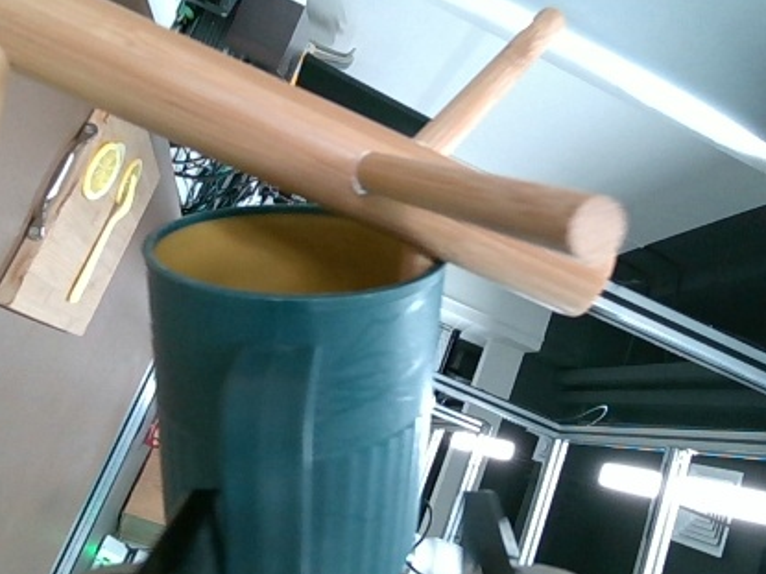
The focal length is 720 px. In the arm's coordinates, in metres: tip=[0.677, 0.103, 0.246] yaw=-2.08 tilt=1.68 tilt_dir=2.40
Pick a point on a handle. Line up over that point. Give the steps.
Handle: at (263, 490)
Where the gripper would land: (210, 478)
Offset right in the image ~ 0.010 m
Offset up in the image ~ 0.009 m
Image right, in the arm's axes = (cos(yaw), sin(yaw)) = (cos(-2.08), sin(-2.08)) = (-0.487, -0.873)
Image up, in the arm's axes = (-sin(yaw), cos(yaw)) = (0.873, -0.487)
Move = offset right * image right + offset up * image up = 0.010 * (-0.487, -0.873) + 0.009 * (0.873, -0.487) = (0.003, -0.013) m
Goal = tip + move = (0.677, 0.103) + (0.003, -0.013) = (0.680, 0.090) m
Length of the move = sqrt(0.003**2 + (-0.013)**2) = 0.013 m
Lined up before the move (within 0.02 m)? 0.013 < 0.02, so yes
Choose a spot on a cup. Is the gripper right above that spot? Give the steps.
Cup: at (290, 414)
Where the gripper would land: (210, 478)
Offset right in the image ~ 0.025 m
Offset up in the image ~ 0.004 m
Image right, in the arm's axes = (cos(yaw), sin(yaw)) = (cos(-2.08), sin(-2.08)) = (-0.487, -0.873)
Image up, in the arm's axes = (-sin(yaw), cos(yaw)) = (0.873, -0.487)
Move = offset right * image right + offset up * image up = 0.025 * (-0.487, -0.873) + 0.004 * (0.873, -0.487) = (-0.009, -0.024) m
Goal = tip + move = (0.677, 0.103) + (-0.009, -0.024) = (0.668, 0.079) m
Length of the move = sqrt((-0.009)**2 + (-0.024)**2) = 0.026 m
Lined up (within 0.02 m)? 0.026 >= 0.02, so no
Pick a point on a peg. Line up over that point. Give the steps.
Peg: at (484, 196)
Where the gripper would land: (210, 478)
Offset right in the image ~ 0.083 m
Offset up in the image ~ -0.001 m
Image right, in the arm's axes = (cos(yaw), sin(yaw)) = (cos(-2.08), sin(-2.08)) = (-0.487, -0.873)
Image up, in the arm's axes = (-sin(yaw), cos(yaw)) = (0.873, -0.487)
Move = offset right * image right + offset up * image up = 0.083 * (-0.487, -0.873) + (-0.001) * (0.873, -0.487) = (-0.041, -0.072) m
Goal = tip + move = (0.677, 0.103) + (-0.041, -0.072) = (0.636, 0.031) m
Length of the move = sqrt((-0.041)**2 + (-0.072)**2) = 0.083 m
Lined up before the move (within 0.02 m)? 0.083 >= 0.02, so no
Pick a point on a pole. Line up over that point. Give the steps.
Pole: at (161, 47)
Where the gripper would land: (210, 478)
Offset right in the image ~ 0.078 m (as if seen from straight overhead; perspective puts the point's pixel left of the landing spot)
Offset up in the image ~ -0.037 m (as if seen from straight overhead; perspective puts the point's pixel above the landing spot)
Image right, in the arm's axes = (cos(yaw), sin(yaw)) = (cos(-2.08), sin(-2.08)) = (-0.487, -0.873)
Image up, in the arm's axes = (-sin(yaw), cos(yaw)) = (0.873, -0.487)
Move = offset right * image right + offset up * image up = 0.078 * (-0.487, -0.873) + (-0.037) * (0.873, -0.487) = (-0.070, -0.050) m
Goal = tip + move = (0.677, 0.103) + (-0.070, -0.050) = (0.607, 0.053) m
Length of the move = sqrt((-0.070)**2 + (-0.050)**2) = 0.086 m
Lined up before the move (within 0.02 m)? 0.086 >= 0.02, so no
